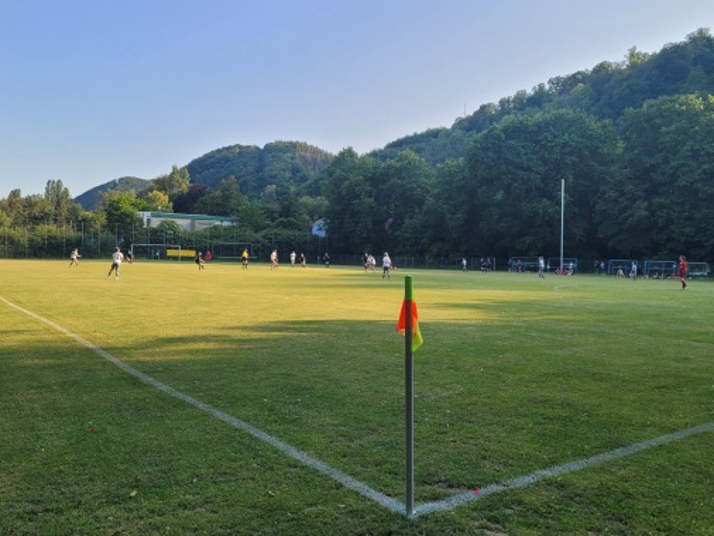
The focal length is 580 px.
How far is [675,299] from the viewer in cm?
2418

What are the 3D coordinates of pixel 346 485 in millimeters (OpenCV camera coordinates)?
(-84, 1756, 4653)

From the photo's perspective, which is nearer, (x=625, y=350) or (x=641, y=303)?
(x=625, y=350)

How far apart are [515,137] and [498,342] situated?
2696 inches

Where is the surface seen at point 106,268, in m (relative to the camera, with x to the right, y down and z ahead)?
(-22.24, 0.06, 51.67)

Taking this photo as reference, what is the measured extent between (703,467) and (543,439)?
1385 mm

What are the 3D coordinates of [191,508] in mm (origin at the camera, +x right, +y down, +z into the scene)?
(-1213, 1764, 4260)

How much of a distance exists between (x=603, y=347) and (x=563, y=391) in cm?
412

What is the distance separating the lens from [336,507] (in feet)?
14.0

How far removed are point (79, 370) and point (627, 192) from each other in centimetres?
6714

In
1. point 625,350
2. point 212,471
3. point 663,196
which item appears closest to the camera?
point 212,471

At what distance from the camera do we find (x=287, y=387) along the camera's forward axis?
7910mm

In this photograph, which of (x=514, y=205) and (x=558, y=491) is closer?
(x=558, y=491)

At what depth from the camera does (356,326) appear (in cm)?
1427

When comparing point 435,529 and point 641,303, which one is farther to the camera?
point 641,303

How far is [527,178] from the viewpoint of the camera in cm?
7258

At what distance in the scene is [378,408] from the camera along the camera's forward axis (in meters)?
6.86

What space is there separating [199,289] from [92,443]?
20621 millimetres

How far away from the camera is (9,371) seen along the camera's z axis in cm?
877

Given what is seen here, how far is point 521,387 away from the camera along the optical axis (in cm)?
792

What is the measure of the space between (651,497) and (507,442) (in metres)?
1.47

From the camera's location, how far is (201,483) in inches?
185

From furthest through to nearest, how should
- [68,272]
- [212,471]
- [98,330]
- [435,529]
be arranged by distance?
[68,272]
[98,330]
[212,471]
[435,529]
